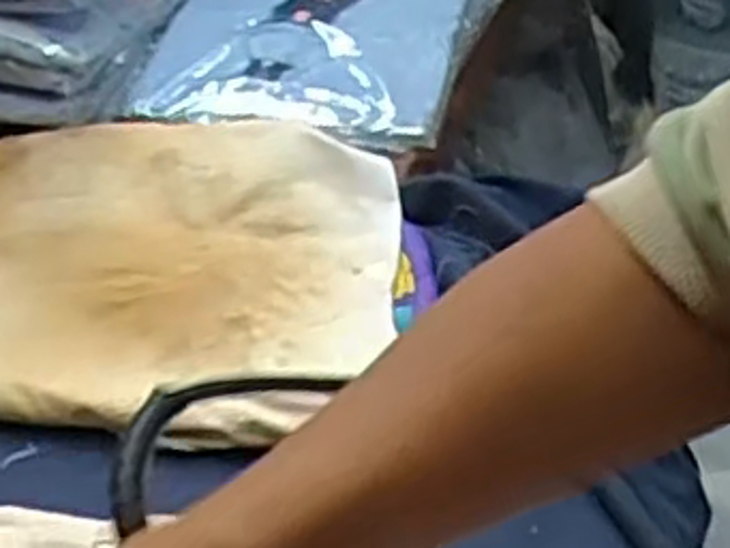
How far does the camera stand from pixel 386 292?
0.711 metres

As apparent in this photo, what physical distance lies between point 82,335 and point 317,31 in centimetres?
33.0

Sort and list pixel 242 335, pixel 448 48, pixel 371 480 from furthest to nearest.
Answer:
pixel 448 48 > pixel 242 335 > pixel 371 480

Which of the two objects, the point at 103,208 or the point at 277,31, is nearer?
the point at 103,208

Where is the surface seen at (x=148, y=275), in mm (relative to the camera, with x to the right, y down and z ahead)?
(-128, 1, 738)

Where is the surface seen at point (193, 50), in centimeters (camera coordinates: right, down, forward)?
(-12.4, -16.1, 90.0)

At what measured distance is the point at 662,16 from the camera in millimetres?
1313

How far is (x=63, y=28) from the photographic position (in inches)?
32.00

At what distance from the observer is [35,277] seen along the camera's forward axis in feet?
2.379

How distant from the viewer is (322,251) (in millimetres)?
739

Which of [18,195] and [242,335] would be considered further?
[18,195]

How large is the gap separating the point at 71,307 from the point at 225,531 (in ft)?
1.281

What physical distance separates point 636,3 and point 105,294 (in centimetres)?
106.9

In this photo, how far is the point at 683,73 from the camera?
4.380 feet

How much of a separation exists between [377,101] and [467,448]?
0.528 meters

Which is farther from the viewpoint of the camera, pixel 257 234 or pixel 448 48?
pixel 448 48

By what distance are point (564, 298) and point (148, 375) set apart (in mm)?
356

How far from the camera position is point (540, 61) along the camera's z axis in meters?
1.355

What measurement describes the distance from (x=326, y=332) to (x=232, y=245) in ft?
0.368

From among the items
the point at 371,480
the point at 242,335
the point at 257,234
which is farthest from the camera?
the point at 257,234

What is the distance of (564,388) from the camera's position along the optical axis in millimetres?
355

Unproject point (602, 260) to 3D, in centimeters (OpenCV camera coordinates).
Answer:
(6.6, -0.4, 35.7)

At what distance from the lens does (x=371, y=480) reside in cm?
34.5
